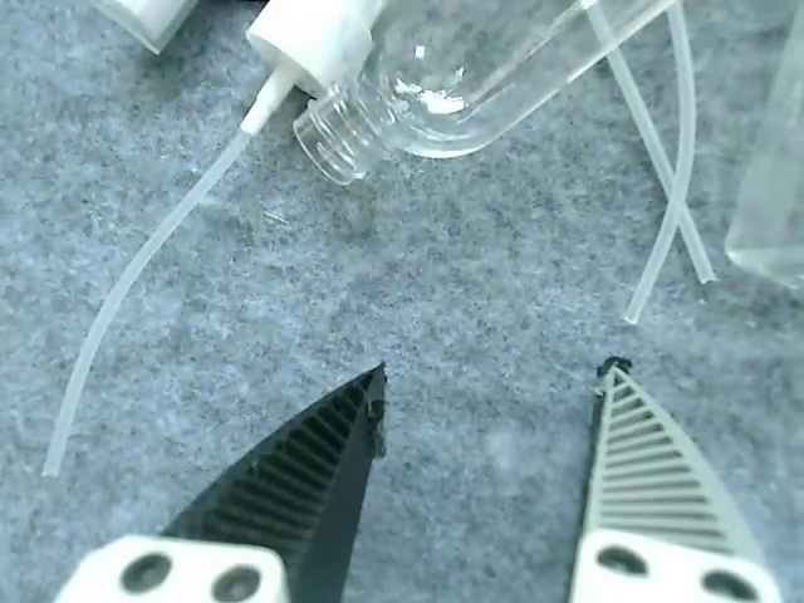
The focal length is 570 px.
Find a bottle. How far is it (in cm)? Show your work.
Location: (456, 69)
Opposite edges: (308, 108), (644, 25)
Apparent size = sqrt((644 - 308)^2 + (108 - 25)^2) = 346 px
Actual size: about 8.0 cm
Distance from the camera = focal length * actual size / apparent size = 570 * 8.0 / 346 = 13.2 cm
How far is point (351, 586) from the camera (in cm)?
13.7
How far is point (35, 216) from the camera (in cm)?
15.2
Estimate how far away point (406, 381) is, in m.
0.135
